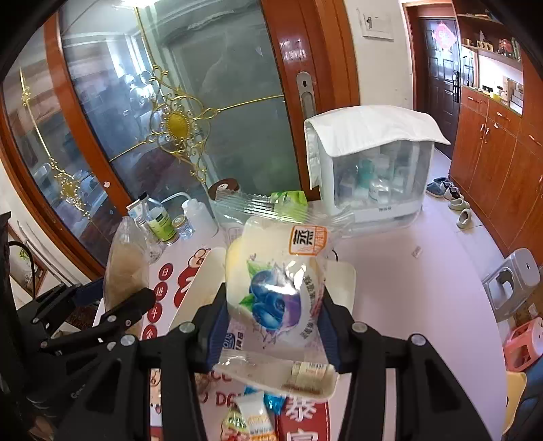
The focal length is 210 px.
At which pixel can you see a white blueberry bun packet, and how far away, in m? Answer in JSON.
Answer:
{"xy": [275, 288], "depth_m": 0.089}

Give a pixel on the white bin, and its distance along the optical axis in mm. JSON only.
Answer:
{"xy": [343, 281], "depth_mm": 394}

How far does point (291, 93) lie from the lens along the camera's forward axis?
0.43 meters

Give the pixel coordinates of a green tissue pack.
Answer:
(290,200)

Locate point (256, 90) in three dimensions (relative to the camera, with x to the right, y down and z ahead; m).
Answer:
(-0.041, -0.357, 0.429)

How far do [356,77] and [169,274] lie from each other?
28.87 inches

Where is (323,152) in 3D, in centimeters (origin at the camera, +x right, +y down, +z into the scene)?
(10.0, -16.0, 37.7)

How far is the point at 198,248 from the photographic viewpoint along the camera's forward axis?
1.977ft

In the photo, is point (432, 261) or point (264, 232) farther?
point (432, 261)

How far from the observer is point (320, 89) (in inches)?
16.03

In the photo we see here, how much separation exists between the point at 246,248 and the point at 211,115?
511 mm

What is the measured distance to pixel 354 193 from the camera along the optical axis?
419 mm

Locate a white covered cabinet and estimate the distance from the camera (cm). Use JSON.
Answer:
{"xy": [369, 163], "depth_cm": 37.0}

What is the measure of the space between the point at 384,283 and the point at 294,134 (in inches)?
17.06

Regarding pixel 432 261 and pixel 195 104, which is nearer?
pixel 432 261

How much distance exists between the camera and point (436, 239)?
0.43m

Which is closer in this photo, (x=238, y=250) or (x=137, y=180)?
(x=238, y=250)

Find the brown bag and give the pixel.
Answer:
(125, 265)

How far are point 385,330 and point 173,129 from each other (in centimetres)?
70.7

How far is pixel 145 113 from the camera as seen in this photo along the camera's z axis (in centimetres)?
43.1

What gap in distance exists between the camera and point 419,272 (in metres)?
0.39

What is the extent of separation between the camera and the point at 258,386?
9.78 inches
